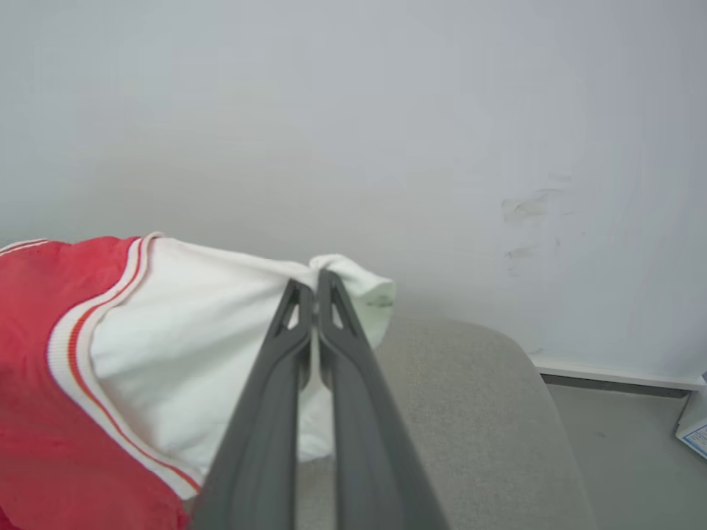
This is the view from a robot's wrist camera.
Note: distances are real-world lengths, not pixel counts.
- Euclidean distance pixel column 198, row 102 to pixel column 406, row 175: 32.4 centimeters
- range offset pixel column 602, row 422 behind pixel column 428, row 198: 24.1 centimeters
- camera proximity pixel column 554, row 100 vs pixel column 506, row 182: pixel column 554, row 100
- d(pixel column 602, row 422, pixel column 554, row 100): 70.4 centimeters
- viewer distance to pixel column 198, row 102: 48.9 centimeters
